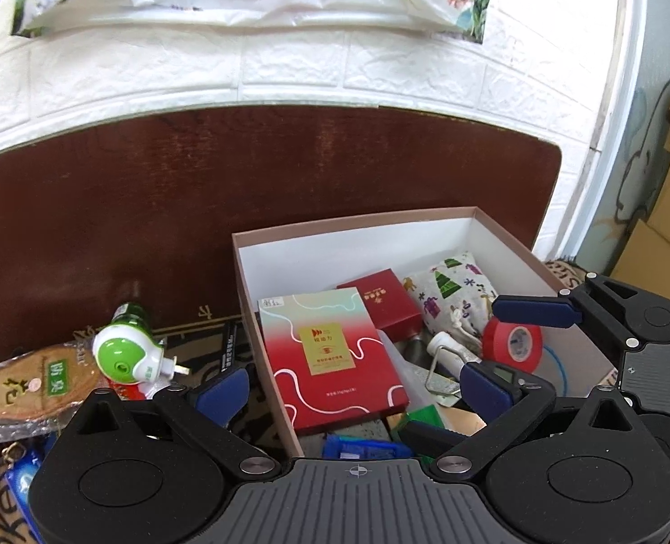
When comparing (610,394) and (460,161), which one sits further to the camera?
(460,161)

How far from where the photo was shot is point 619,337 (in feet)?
0.39

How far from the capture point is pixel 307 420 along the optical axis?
22.9 centimetres

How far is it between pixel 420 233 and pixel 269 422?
0.27 meters

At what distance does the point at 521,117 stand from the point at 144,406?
55.9 cm

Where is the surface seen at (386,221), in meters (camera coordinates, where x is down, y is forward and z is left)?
(-0.056, 0.365, -0.056)

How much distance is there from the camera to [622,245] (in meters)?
0.91

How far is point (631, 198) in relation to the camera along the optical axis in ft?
2.49

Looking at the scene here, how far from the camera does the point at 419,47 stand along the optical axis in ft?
1.00

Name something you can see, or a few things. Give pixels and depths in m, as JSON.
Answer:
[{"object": "box", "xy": [356, 225], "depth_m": 0.352}, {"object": "red booklet", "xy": [333, 355], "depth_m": 0.277}]

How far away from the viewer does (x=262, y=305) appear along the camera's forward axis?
315 mm

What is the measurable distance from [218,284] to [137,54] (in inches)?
9.71

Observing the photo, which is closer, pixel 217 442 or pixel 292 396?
pixel 217 442

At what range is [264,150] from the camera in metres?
0.28

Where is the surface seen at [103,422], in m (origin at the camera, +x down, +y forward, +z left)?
(0.043, 0.074, 0.069)

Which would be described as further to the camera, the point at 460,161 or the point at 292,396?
the point at 460,161

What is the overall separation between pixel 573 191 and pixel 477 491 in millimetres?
787

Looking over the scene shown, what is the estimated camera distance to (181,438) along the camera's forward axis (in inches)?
2.96
